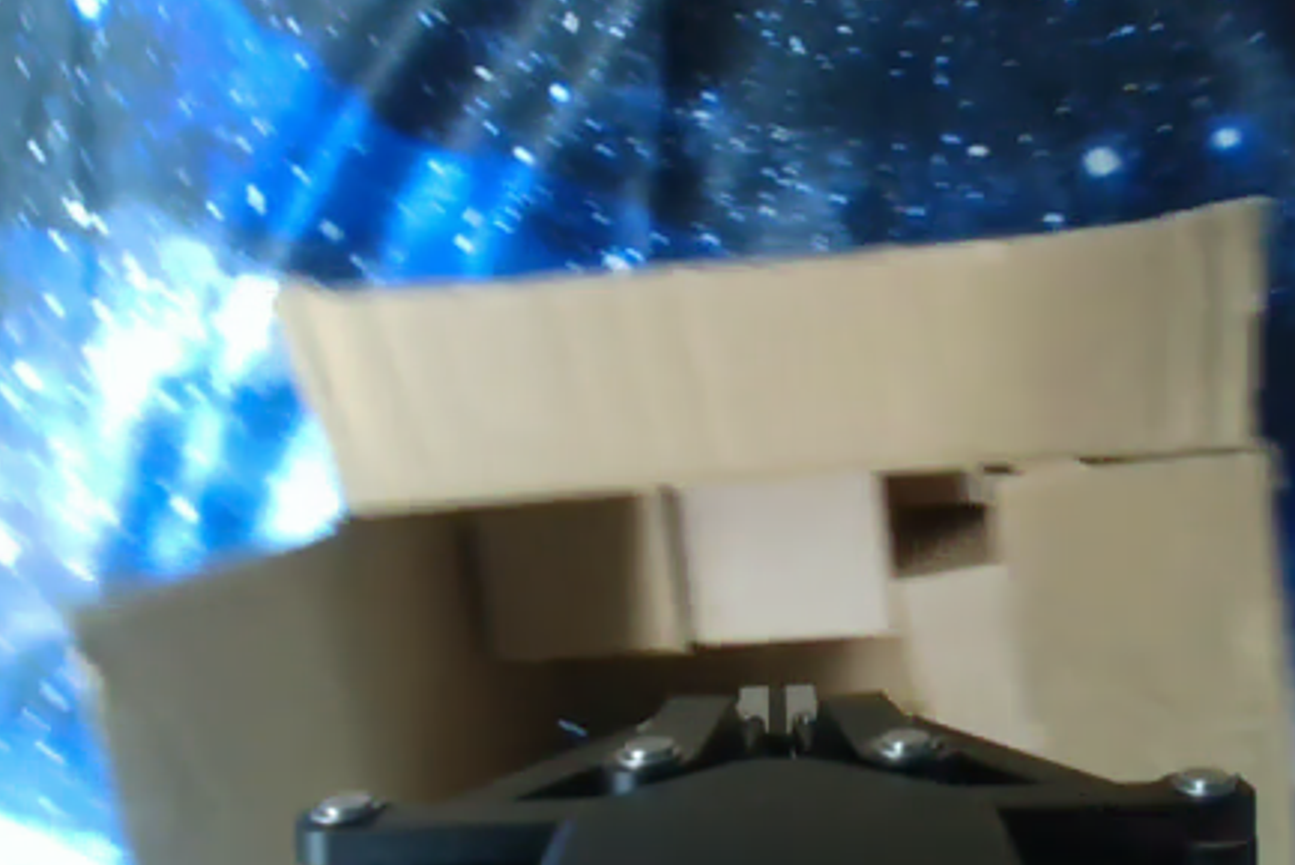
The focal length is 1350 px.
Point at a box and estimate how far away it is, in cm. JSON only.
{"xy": [656, 552], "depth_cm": 38.0}
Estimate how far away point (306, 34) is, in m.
0.439
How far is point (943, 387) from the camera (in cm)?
27.9
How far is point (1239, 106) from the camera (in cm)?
41.0
